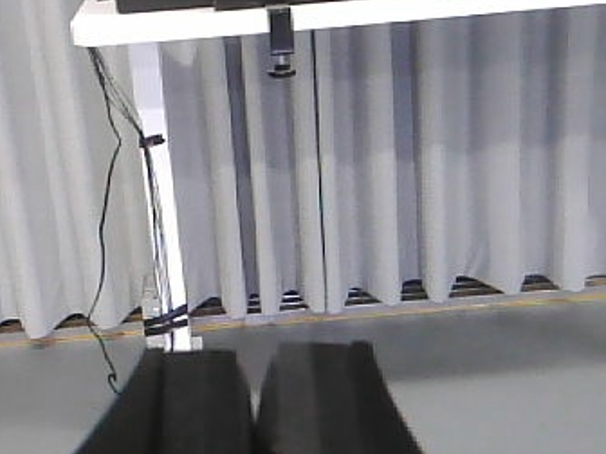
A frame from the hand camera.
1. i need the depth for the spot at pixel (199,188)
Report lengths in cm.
About 192.3 centimeters
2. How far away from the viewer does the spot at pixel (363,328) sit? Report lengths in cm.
About 198.5 centimeters
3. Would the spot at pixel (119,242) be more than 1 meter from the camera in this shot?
Yes
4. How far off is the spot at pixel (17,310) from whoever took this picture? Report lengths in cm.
About 201.3 centimeters
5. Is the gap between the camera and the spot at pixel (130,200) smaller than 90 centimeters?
No
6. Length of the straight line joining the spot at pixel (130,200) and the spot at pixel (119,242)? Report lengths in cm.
About 10.8 centimeters
